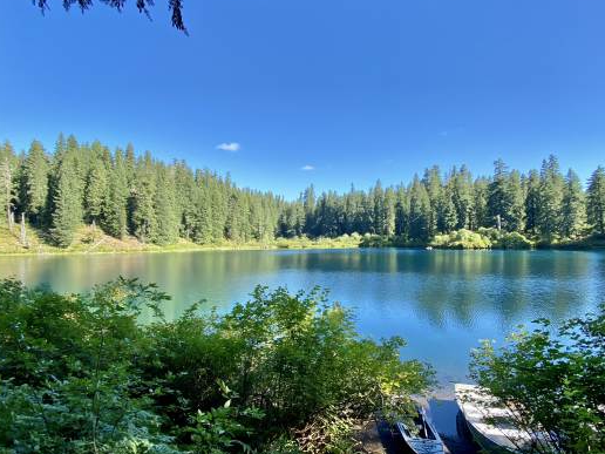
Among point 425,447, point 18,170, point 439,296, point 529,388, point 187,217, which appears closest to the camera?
point 529,388

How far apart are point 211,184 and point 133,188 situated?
19.6 m

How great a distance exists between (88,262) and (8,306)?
133 ft

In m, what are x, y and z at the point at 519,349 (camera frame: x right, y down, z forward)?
(2.87, 1.62, 4.64)

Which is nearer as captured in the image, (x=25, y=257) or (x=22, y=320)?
(x=22, y=320)

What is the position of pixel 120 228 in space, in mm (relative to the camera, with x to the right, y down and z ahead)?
(-30306, 276, 58865)

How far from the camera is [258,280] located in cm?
2786

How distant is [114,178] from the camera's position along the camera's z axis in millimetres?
60143

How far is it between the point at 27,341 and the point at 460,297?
21.4 m

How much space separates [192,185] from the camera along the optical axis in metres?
73.5

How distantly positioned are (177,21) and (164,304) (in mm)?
16747

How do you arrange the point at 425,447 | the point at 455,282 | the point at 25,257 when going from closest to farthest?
the point at 425,447, the point at 455,282, the point at 25,257

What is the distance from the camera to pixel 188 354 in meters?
4.82

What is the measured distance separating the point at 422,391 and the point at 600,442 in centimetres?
303

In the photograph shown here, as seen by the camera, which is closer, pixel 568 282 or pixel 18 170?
pixel 568 282

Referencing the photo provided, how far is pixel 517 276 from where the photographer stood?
28870 mm

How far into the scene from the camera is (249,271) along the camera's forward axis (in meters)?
34.3

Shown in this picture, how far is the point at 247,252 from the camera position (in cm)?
6695

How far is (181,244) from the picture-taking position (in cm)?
6682

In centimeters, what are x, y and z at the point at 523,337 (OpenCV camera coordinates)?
(318, 159, 506)

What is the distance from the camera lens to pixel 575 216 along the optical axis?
5711 cm

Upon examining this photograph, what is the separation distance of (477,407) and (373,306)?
1201 centimetres

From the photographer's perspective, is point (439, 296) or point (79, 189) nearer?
point (439, 296)
